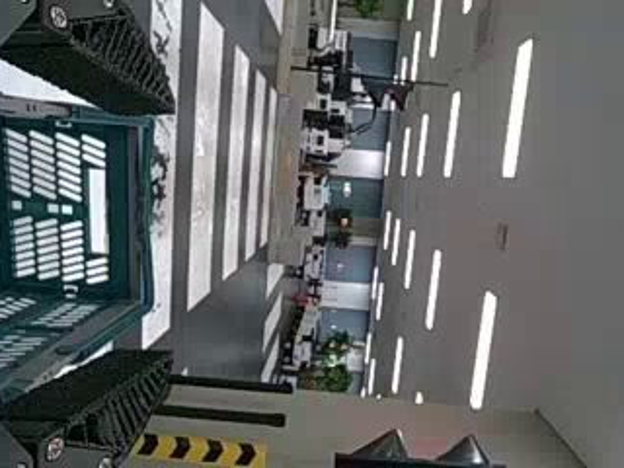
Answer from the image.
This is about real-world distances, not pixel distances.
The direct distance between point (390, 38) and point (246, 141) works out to 10.01 m.
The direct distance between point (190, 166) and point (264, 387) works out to 1.61 m.
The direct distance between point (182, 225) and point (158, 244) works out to 0.38 m.
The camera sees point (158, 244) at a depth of 2.65 m.
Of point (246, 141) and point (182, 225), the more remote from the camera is point (246, 141).
